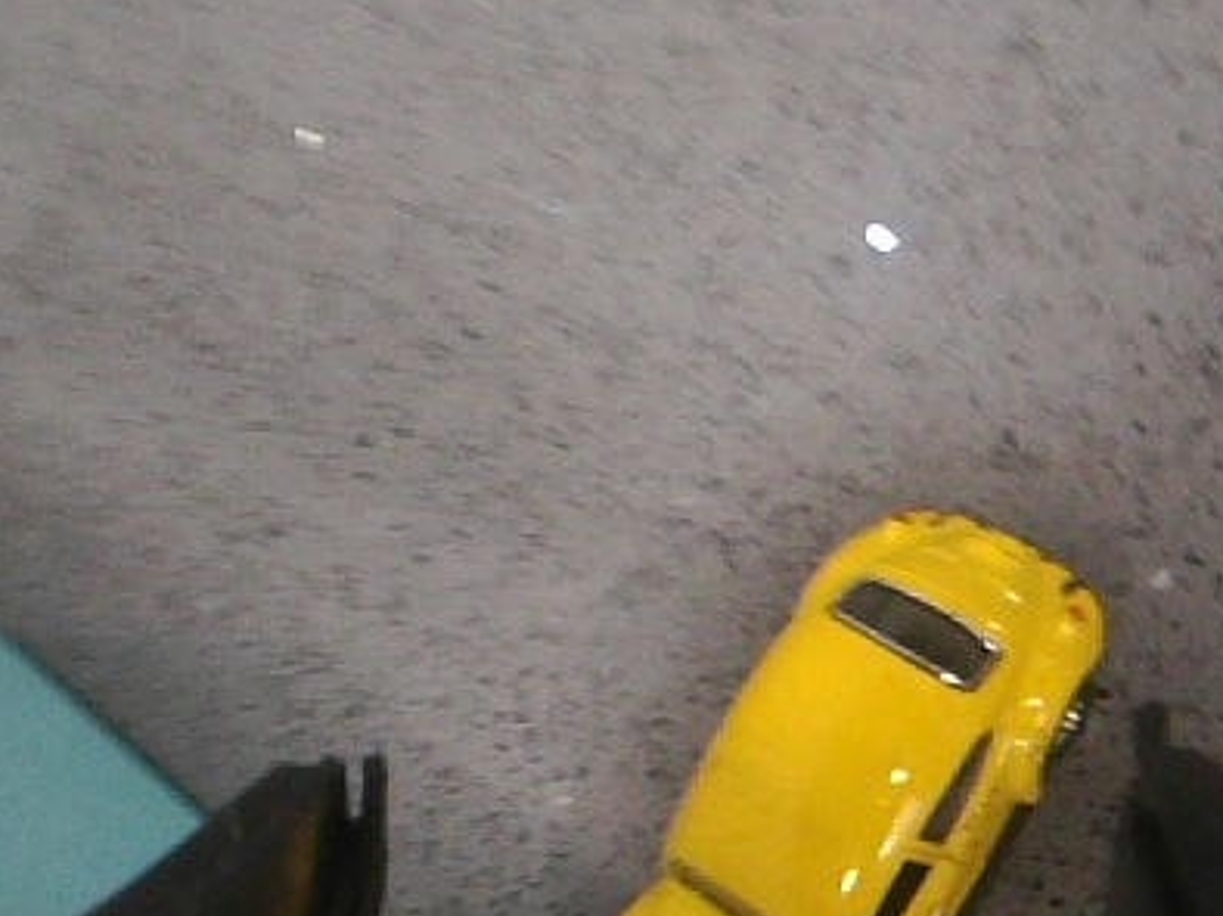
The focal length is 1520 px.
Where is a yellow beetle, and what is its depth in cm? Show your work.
Position in the image: (898, 721)
Endpoints: (706, 752), (967, 896)
Span in pixels = √((967 - 706)² + (896 - 752)²) = 298 px
Actual span ≈ 4.5 cm
Depth = focal length × actual span / span in pixels = 1520 × 4.5 / 298 = 23.0 cm
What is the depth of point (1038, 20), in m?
0.276
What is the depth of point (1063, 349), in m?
0.261
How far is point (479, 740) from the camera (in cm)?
28.9
